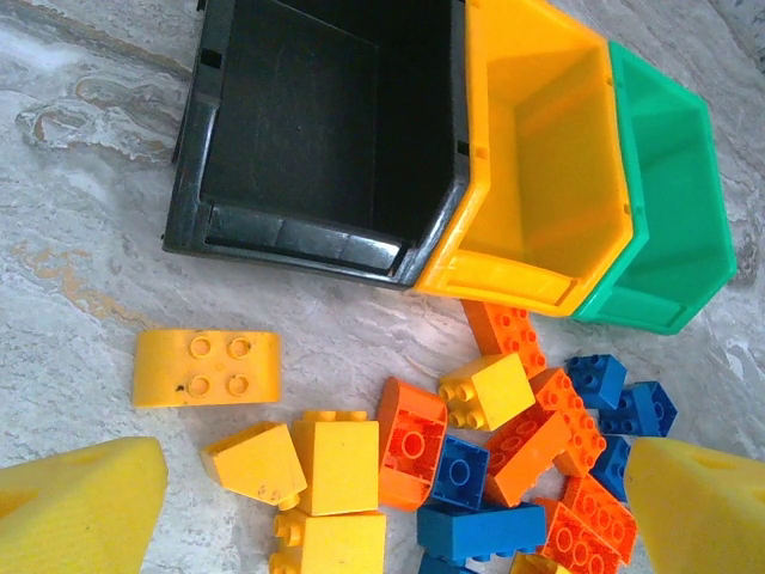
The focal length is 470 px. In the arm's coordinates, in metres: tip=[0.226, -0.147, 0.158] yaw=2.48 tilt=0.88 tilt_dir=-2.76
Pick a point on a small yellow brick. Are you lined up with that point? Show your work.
Small yellow brick: at (254, 463)
Where the gripper would land if lowered straight down: (247, 445)
Offset right in the image ≈ 0.003 m
Offset up in the image ≈ -0.007 m
Image right, in the arm's axes = (cos(yaw), sin(yaw)) = (cos(2.48), sin(2.48)) = (-0.789, 0.614)
Image up, in the arm's axes = (-sin(yaw), cos(yaw)) = (-0.614, -0.789)
Move = offset right · image right + offset up · image up = 0.003 · (-0.789, 0.614) + (-0.007) · (-0.614, -0.789) = (0.002, 0.007) m
New position = tip + move = (0.226, -0.147) + (0.002, 0.007) = (0.228, -0.140) m
Distance to move = √(0.002² + 0.007²) = 0.007 m
Lined up (within 0.02 m)? 0.007 < 0.02, so yes
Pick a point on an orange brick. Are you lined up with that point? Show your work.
Orange brick: at (586, 496)
Where the gripper would land if lowered straight down: (247, 445)
Offset right in the image ≈ 0.223 m
Offset up in the image ≈ -0.037 m
Image right, in the arm's axes = (cos(yaw), sin(yaw)) = (cos(2.48), sin(2.48)) = (-0.789, 0.614)
Image up, in the arm's axes = (-sin(yaw), cos(yaw)) = (-0.614, -0.789)
Move = offset right · image right + offset up · image up = 0.223 · (-0.789, 0.614) + (-0.037) · (-0.614, -0.789) = (-0.153, 0.166) m
New position = tip + move = (0.226, -0.147) + (-0.153, 0.166) = (0.073, 0.019) m
Distance to move = √((-0.153)² + 0.166²) = 0.226 m
Lined up (within 0.02 m)? 0.226 ≥ 0.02, so no
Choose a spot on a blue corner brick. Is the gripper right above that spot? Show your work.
Blue corner brick: at (599, 376)
Where the gripper would land if lowered straight down: (247, 445)
Offset right in the image ≈ 0.227 m
Offset up in the image ≈ 0.039 m
Image right, in the arm's axes = (cos(yaw), sin(yaw)) = (cos(2.48), sin(2.48)) = (-0.789, 0.614)
Image up, in the arm's axes = (-sin(yaw), cos(yaw)) = (-0.614, -0.789)
Move = offset right · image right + offset up · image up = 0.227 · (-0.789, 0.614) + 0.039 · (-0.614, -0.789) = (-0.203, 0.109) m
New position = tip + move = (0.226, -0.147) + (-0.203, 0.109) = (0.023, -0.038) m
Distance to move = √((-0.203)² + 0.109²) = 0.230 m
Lined up (within 0.02 m)? 0.230 ≥ 0.02, so no
